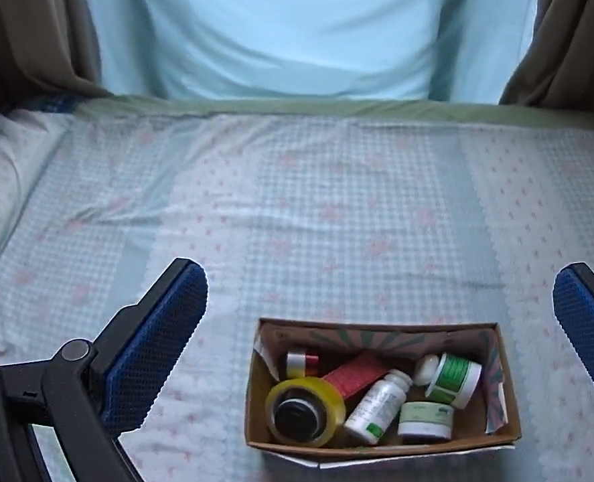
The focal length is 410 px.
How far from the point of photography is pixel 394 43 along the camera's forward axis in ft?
3.361

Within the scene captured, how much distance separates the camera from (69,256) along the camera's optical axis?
72.4cm

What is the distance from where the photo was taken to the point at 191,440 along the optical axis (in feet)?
1.724

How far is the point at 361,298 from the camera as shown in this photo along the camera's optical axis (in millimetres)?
643

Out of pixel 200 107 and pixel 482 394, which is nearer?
pixel 482 394

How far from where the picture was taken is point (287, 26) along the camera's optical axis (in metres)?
1.023

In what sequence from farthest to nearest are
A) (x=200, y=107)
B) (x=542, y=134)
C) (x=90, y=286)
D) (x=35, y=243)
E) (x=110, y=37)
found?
(x=110, y=37)
(x=200, y=107)
(x=542, y=134)
(x=35, y=243)
(x=90, y=286)

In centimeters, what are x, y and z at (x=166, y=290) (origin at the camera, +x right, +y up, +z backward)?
(-3.5, -1.4, -10.7)

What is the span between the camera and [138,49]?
1.131 metres

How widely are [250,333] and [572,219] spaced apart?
2.047ft

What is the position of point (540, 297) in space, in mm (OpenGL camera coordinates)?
(393, -113, -597)

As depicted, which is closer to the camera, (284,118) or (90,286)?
(90,286)

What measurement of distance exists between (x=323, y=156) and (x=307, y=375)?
463 mm

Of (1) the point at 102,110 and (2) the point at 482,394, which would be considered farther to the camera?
(1) the point at 102,110

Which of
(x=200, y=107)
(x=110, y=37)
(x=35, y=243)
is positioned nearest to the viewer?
(x=35, y=243)

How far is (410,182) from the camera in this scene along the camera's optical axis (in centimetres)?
77.0

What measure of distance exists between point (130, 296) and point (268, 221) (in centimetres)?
28.6

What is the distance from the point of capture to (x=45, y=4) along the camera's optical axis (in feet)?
2.476

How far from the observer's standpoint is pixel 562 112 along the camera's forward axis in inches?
33.93

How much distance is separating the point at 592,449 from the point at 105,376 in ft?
2.085

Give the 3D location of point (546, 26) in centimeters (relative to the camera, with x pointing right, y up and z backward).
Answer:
(56.6, 47.8, -72.1)

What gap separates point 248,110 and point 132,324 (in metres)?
0.896

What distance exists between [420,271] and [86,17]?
110.2cm
